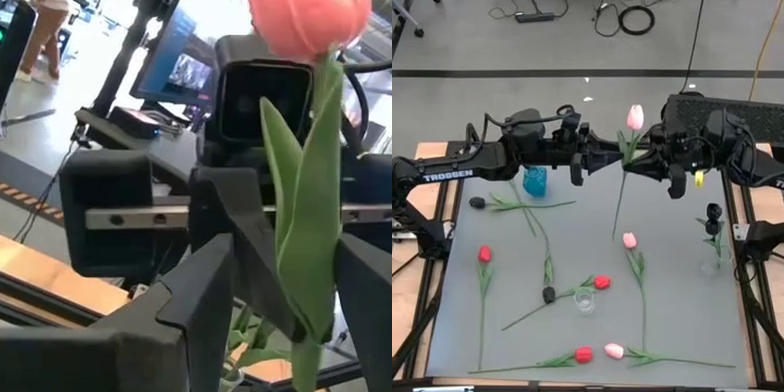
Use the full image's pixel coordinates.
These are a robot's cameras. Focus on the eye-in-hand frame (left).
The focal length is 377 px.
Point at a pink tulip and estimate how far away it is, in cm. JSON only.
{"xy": [307, 15], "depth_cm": 8.9}
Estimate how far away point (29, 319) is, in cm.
53.0
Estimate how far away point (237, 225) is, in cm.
14.9
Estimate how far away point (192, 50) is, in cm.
114.4
